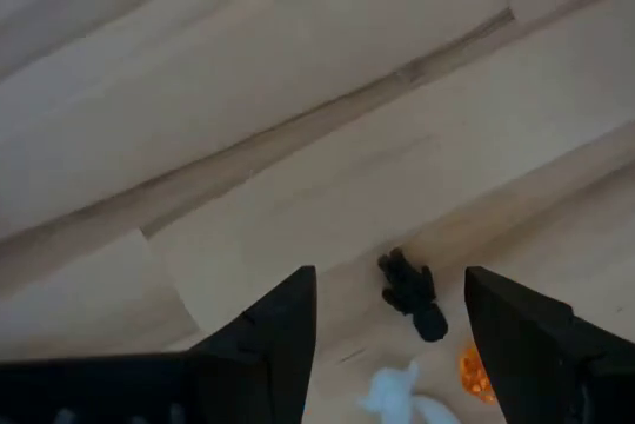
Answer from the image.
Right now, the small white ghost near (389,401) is 3 inches from the gripper tips.
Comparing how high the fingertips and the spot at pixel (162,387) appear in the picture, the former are higher.
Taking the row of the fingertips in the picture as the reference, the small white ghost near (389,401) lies below it.
